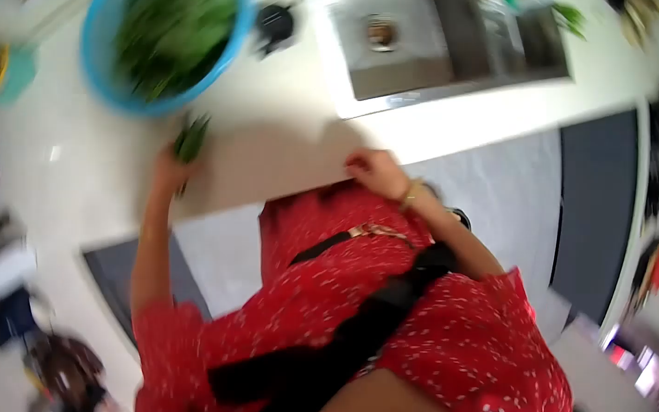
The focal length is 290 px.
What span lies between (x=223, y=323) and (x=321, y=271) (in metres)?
0.104

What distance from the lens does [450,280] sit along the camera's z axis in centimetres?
24.2

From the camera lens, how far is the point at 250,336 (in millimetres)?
216

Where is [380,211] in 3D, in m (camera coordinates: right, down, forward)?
(0.095, 0.010, 0.527)

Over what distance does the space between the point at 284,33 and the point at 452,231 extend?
1.346 ft

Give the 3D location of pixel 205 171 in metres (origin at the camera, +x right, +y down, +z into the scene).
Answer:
(-0.237, -0.065, 0.506)

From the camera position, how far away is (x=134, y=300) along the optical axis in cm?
31.2

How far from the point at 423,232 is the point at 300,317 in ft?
0.725

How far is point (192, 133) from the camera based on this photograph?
43.9cm

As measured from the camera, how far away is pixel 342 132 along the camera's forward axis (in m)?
0.526

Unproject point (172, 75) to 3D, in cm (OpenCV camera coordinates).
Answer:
(-26.4, -21.8, 39.4)

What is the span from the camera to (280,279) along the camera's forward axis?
0.849ft

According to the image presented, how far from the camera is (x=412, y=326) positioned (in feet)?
0.667

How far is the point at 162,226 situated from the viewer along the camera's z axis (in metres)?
0.387

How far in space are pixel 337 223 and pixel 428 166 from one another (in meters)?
1.088

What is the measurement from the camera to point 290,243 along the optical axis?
475 millimetres
